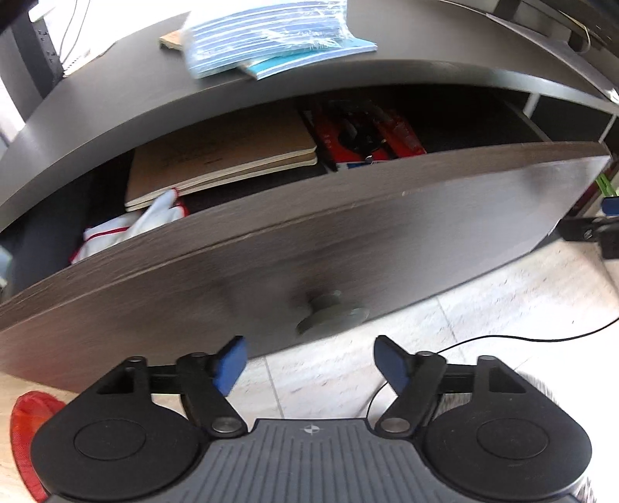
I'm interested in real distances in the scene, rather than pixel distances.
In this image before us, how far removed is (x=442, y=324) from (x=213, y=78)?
70.3 cm

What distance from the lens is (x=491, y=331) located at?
646 mm

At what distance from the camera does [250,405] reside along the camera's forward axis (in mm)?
603

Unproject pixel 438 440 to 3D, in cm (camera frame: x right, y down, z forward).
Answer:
(2.8, 3.7, 5.2)

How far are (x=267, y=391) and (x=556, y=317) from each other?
2.836ft

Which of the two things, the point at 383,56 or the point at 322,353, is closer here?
the point at 383,56

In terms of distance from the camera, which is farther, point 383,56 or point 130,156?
point 130,156

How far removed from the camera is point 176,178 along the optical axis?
0.233 metres

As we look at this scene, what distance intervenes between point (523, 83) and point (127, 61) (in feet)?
1.279

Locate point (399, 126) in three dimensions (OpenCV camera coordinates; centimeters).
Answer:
(10.6, -18.0, 31.2)

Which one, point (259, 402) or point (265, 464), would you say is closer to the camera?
point (265, 464)

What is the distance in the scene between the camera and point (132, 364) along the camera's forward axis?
0.084 meters

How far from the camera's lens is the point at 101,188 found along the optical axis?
280 millimetres

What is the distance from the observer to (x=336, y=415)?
23.18 inches

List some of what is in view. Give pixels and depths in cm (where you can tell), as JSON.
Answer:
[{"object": "black cable", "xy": [502, 336]}, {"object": "red tool package", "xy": [363, 136], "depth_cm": 30.5}, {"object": "round metal knob", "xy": [328, 311]}, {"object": "dark wood drawer", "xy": [348, 239]}]

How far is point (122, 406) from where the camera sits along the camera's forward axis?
0.191 feet

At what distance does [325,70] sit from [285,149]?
109 mm

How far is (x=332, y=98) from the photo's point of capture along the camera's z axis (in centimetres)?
33.8
